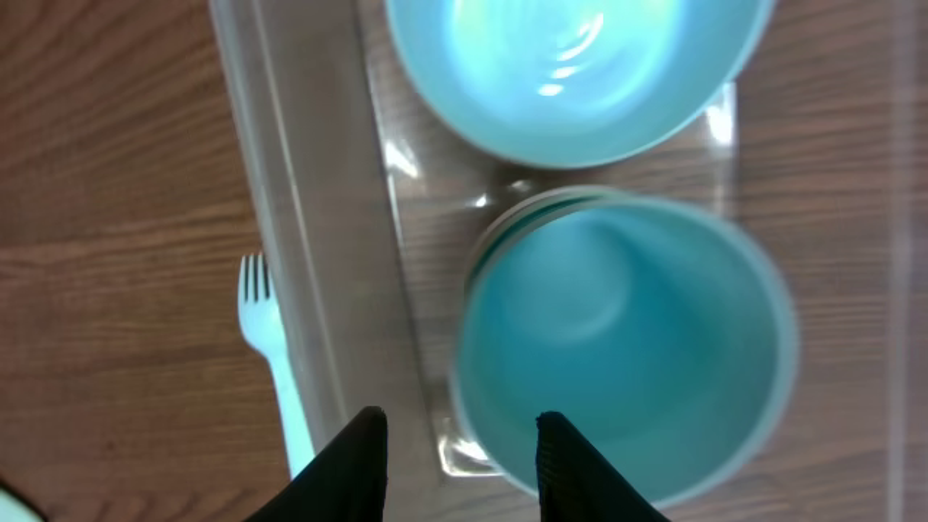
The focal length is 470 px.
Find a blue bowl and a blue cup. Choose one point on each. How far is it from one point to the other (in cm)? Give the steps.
Blue bowl: at (569, 80), depth ~ 19.2 cm
Blue cup: at (630, 331), depth ~ 16.7 cm
Gap across the image ~ 10.0 cm
Depth gap = 19.2 - 16.7 = 2.5 cm
Total distance = sqrt(gap across the image**2 + depth gap**2) = sqrt(10.0**2 + 2.5**2) = 10.3 cm
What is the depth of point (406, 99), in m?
0.22
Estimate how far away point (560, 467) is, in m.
0.07
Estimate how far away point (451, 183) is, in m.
0.23
